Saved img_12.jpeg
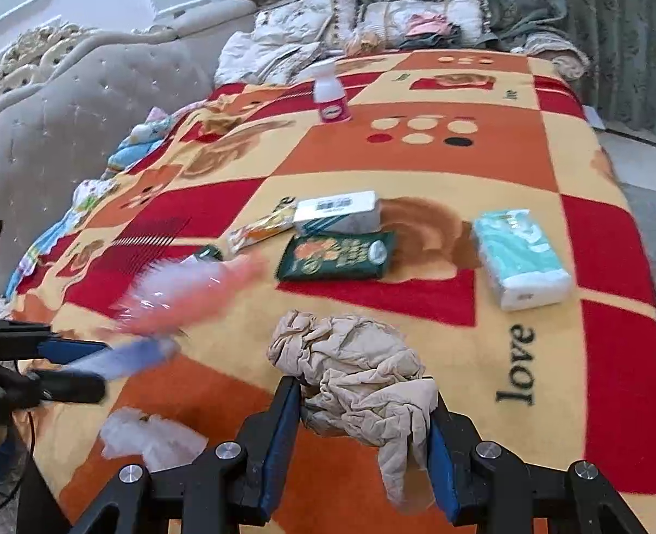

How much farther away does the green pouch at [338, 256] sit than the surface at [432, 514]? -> 137 millimeters
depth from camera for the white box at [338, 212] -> 279 millimeters
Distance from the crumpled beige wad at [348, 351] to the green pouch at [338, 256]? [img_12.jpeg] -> 162 millimeters
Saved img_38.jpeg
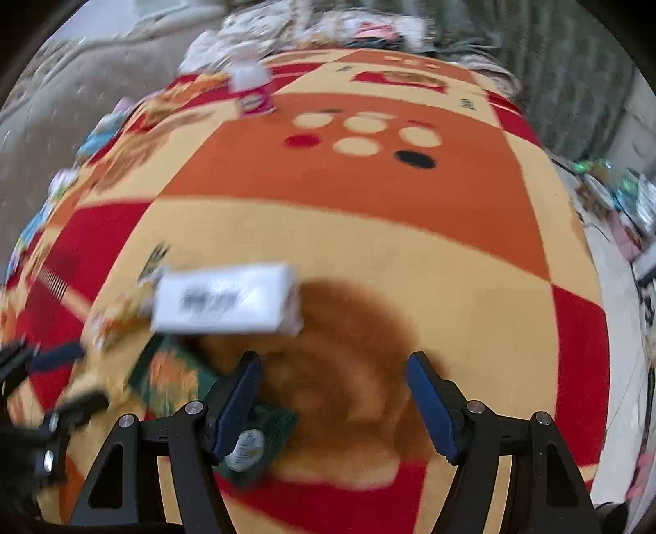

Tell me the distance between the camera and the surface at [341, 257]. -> 145 millimeters
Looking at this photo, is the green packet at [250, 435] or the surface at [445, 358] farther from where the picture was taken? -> the surface at [445, 358]
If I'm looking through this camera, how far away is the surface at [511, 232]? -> 150 millimeters
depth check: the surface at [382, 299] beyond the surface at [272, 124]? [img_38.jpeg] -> no
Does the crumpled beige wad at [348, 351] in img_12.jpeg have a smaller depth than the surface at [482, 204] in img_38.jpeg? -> yes
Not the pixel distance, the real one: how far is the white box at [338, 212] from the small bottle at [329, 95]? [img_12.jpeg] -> 299 millimeters
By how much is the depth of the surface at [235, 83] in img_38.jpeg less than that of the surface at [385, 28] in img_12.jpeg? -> 1084 millimeters
